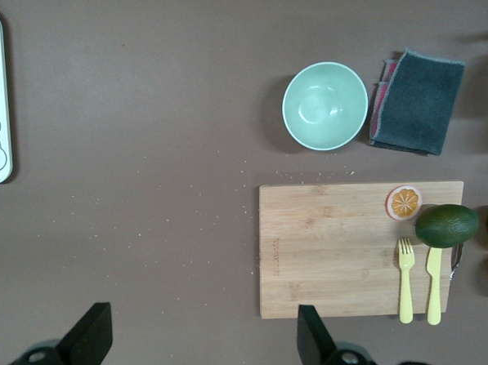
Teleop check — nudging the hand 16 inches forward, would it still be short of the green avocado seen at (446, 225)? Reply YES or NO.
NO
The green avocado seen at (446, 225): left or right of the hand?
right
